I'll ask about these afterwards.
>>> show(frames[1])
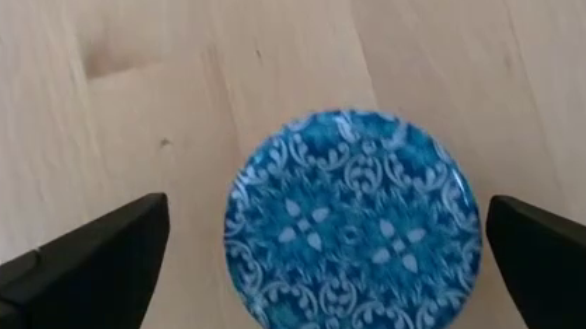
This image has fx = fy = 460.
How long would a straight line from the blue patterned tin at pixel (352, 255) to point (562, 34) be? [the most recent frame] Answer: 9.7 cm
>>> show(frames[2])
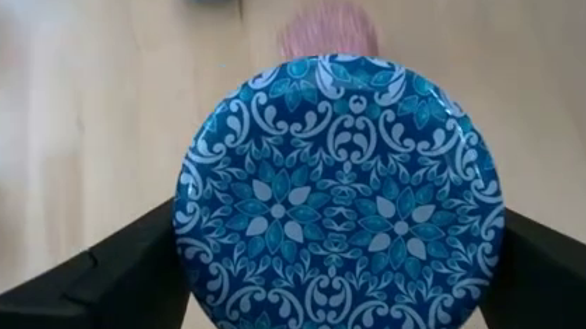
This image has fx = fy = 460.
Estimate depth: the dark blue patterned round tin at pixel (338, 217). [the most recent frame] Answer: 8.0 cm
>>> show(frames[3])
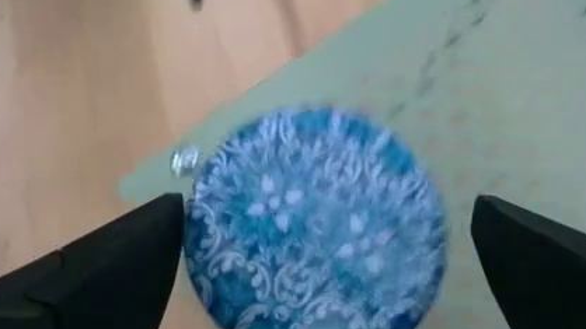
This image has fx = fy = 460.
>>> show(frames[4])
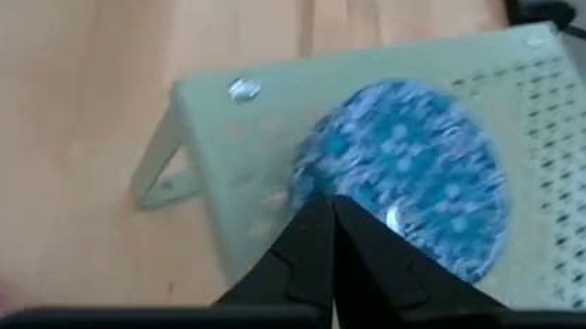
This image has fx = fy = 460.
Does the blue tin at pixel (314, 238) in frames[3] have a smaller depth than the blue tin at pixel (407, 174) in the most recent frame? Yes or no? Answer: yes
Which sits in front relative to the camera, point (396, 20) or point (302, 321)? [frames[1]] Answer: point (302, 321)
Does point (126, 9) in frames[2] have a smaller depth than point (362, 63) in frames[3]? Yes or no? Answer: no
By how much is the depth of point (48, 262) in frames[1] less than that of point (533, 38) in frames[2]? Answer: 21.6 cm
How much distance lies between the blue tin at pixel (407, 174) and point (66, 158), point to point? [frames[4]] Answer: 20.3 cm
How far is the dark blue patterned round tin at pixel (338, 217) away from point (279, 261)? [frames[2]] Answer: 1.3 cm
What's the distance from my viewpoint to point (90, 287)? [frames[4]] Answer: 24.3 cm
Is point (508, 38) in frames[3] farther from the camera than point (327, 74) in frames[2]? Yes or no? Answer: yes
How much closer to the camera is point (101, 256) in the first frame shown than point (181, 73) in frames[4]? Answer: 22.6 cm
